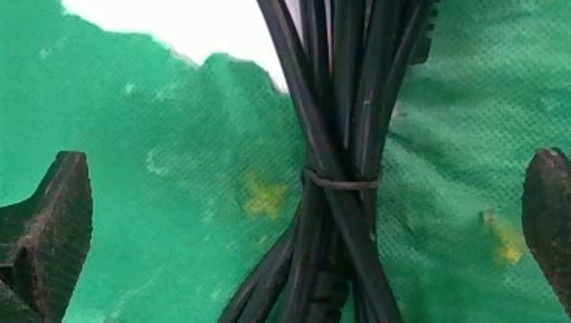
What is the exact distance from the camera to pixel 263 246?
19.5 centimetres

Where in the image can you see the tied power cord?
[337, 112]

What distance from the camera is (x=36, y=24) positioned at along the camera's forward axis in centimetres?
19.8

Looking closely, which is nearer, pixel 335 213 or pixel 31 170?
pixel 335 213

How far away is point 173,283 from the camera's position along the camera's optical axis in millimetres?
205

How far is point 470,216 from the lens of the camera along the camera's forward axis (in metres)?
0.180

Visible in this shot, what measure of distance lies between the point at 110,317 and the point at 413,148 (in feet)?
0.356

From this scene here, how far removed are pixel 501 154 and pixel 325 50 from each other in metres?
0.056

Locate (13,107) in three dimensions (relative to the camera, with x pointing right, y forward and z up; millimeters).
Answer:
(-84, 205, 17)

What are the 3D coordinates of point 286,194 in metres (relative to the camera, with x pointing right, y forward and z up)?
(0.000, 0.190, -0.009)

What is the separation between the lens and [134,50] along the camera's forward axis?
192mm

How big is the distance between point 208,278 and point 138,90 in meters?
0.059

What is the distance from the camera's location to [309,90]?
15.2 centimetres

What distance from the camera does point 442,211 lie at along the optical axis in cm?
18.1

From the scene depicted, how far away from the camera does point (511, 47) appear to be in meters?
0.168

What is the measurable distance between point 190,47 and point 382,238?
2.96 inches
